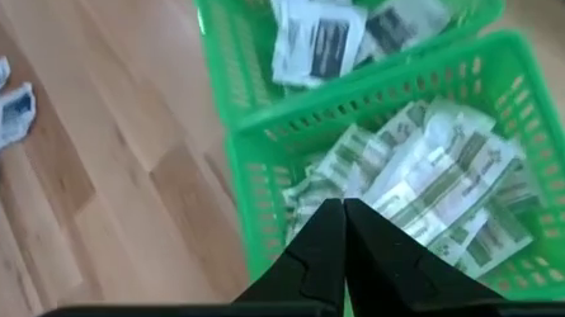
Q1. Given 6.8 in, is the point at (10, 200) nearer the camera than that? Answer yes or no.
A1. no

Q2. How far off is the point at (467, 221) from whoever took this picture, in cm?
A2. 18.2 cm or so.

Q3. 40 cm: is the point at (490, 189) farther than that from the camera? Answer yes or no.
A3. no

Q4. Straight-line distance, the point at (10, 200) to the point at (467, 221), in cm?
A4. It comes to 36.1 cm.

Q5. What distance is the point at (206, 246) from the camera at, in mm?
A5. About 280 mm from the camera.

